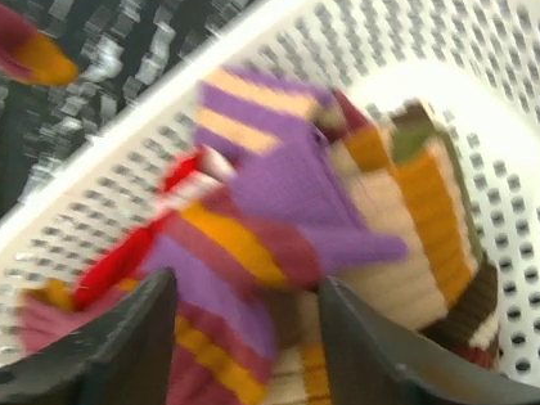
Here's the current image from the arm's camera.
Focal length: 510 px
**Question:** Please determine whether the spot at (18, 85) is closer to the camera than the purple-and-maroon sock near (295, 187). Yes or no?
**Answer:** No.

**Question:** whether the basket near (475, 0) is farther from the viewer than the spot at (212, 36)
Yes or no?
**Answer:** No.

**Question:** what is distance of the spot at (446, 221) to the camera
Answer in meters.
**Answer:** It's about 0.196 m away.

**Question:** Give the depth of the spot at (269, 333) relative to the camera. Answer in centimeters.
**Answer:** I'd say 17.7 cm.

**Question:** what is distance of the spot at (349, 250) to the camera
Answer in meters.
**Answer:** Approximately 0.172 m.

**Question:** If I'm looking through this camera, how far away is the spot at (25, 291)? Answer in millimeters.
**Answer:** The camera is 274 mm from the spot at (25, 291).

